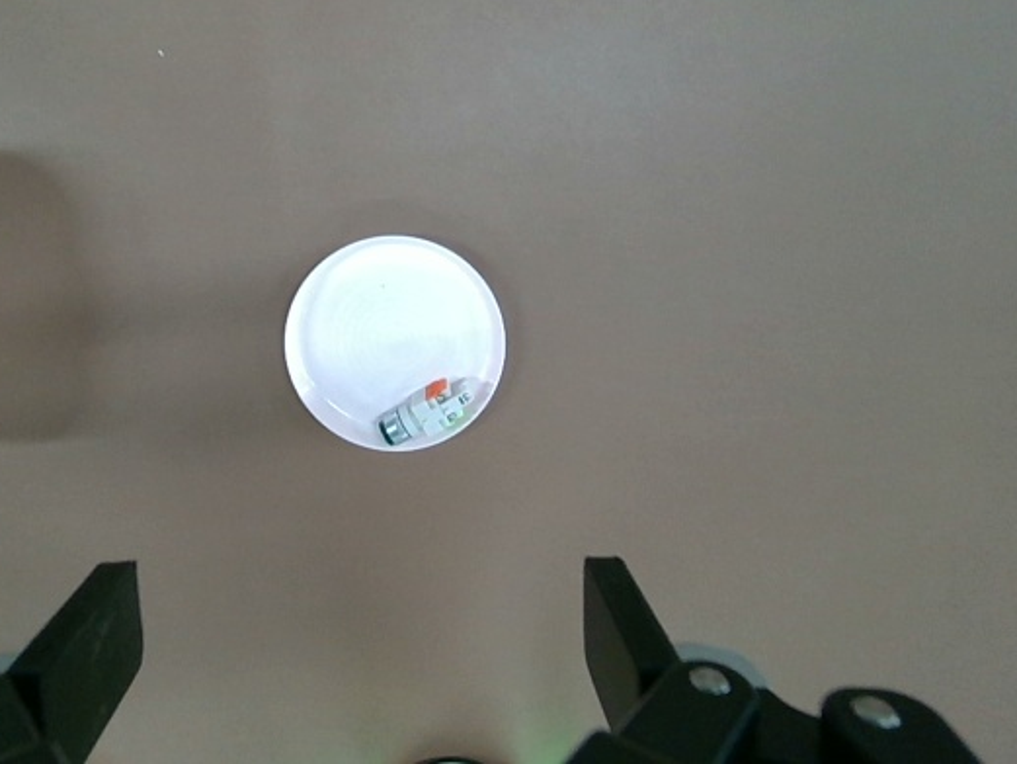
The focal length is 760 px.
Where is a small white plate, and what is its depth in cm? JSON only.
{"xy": [393, 315], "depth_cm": 64.2}
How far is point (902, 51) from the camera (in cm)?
59.6
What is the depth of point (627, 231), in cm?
62.7
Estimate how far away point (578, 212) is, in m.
0.626
